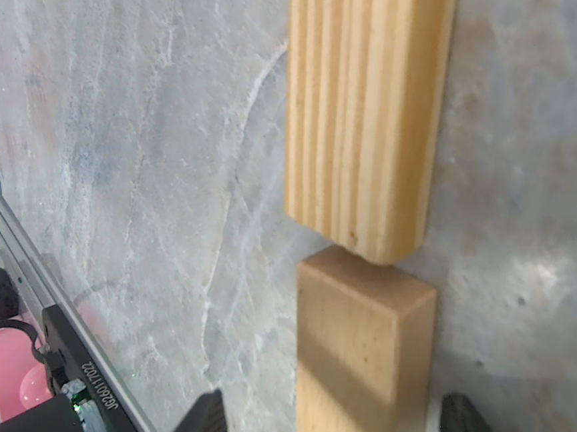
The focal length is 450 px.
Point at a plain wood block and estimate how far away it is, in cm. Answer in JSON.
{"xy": [363, 403], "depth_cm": 9.6}
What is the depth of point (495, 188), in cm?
8.3
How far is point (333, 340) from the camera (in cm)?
9.9
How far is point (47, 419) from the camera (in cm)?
27.0
